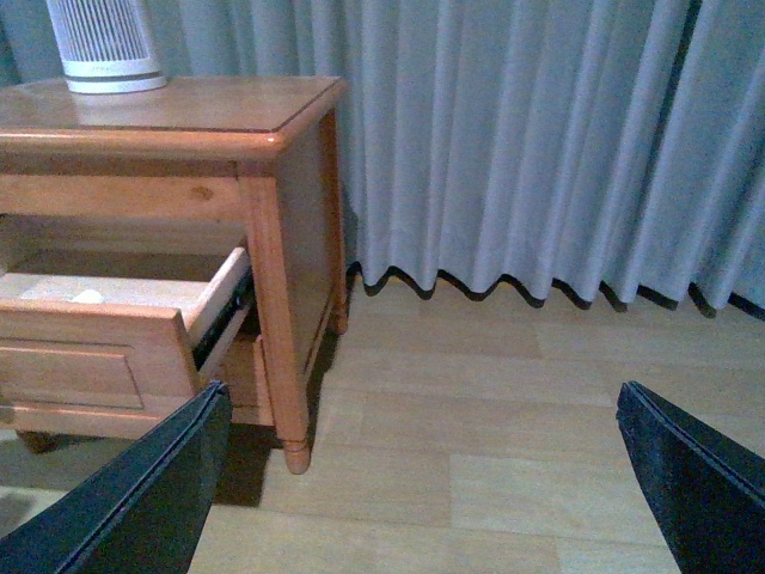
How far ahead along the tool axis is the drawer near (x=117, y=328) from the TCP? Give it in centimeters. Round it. The drawer near (x=117, y=328) is 23cm ahead.
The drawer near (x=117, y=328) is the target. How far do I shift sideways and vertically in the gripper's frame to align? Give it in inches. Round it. It's 9in left and 6in down in the gripper's frame.
